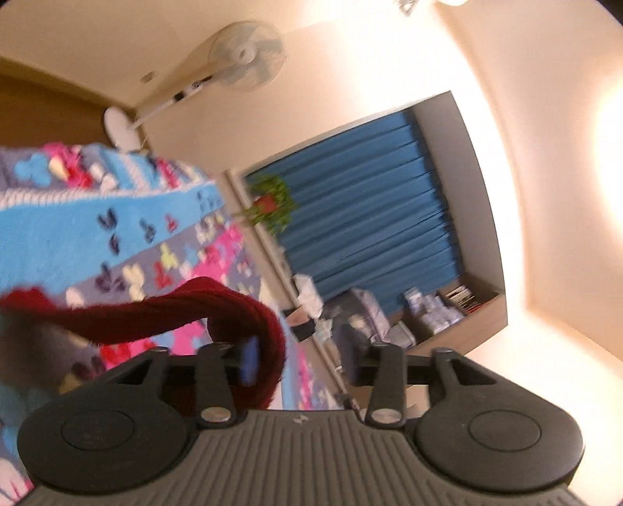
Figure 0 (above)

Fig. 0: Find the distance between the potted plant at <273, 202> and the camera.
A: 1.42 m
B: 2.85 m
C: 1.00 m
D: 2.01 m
D
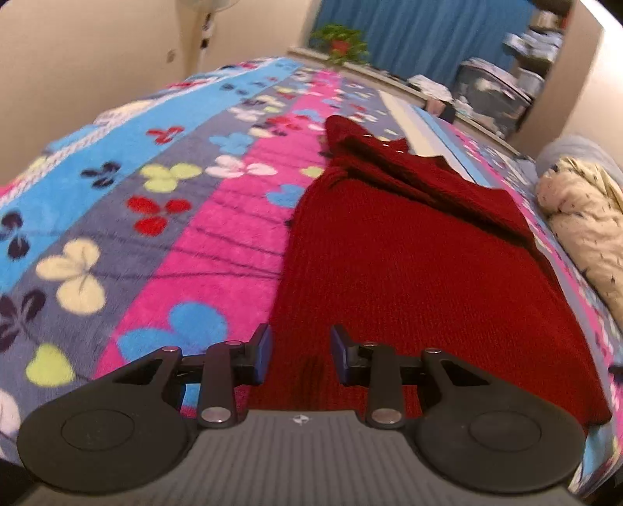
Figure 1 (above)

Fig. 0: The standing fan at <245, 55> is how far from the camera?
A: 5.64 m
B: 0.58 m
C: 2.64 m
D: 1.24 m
D
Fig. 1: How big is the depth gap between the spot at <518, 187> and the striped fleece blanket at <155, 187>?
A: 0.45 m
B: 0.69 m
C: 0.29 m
B
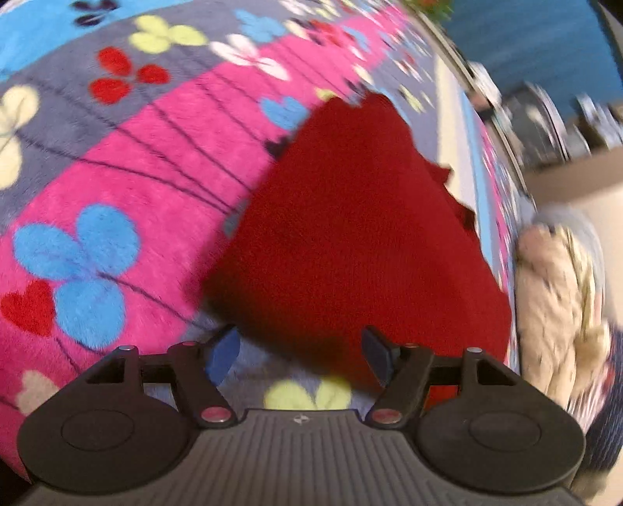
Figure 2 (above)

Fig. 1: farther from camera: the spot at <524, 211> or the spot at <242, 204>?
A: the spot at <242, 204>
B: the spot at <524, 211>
B
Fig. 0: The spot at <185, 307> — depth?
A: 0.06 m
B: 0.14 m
B
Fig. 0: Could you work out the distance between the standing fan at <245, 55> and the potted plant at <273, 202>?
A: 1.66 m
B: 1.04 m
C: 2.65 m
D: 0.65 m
B
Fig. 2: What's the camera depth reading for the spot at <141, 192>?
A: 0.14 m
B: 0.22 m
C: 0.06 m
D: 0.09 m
A
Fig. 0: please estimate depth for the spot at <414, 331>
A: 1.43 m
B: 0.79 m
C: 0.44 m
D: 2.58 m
D
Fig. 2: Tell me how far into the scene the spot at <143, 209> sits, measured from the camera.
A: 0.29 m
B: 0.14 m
B
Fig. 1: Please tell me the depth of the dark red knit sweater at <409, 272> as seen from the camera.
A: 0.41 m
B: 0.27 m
B
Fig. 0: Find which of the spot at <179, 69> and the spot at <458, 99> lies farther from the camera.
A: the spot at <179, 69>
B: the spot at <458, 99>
B
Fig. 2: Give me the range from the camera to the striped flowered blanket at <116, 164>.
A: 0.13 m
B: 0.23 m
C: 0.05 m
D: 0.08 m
A
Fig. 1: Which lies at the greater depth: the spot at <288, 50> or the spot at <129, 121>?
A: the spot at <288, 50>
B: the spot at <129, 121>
A
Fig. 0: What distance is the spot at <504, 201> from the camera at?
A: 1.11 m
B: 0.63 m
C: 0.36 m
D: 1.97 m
D
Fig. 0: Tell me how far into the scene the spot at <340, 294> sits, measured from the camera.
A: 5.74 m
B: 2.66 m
B
